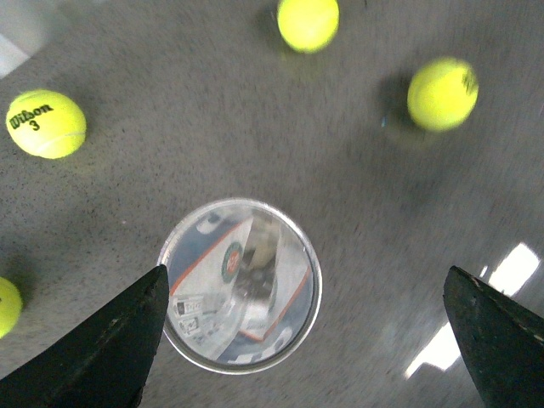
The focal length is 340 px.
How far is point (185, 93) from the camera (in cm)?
39.3
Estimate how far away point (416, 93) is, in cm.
34.7
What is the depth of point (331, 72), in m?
0.400
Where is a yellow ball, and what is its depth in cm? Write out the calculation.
Pixel: (46, 123)
Edges: (38, 156), (54, 91)
Span in the image = √((54 - 38)² + (156 - 91)²) = 67 px
Actual span ≈ 6.6 cm
Depth = focal length · actual span / span in the image = 340 · 6.6 / 67 = 33.5 cm
